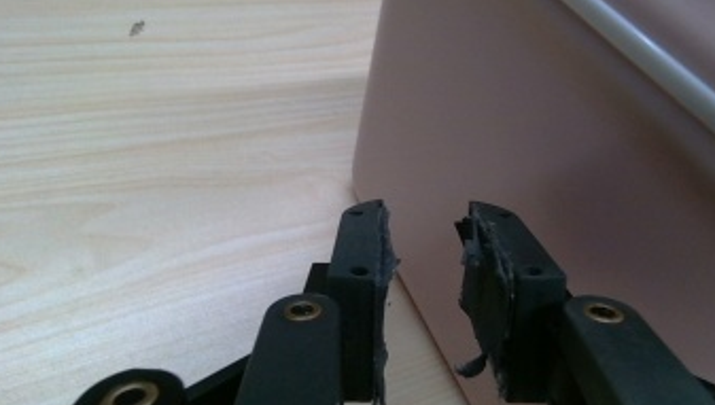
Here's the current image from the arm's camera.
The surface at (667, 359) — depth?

Around 5.8 centimetres

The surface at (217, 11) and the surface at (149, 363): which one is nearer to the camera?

The surface at (149, 363)

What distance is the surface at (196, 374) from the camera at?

Around 15.4 centimetres

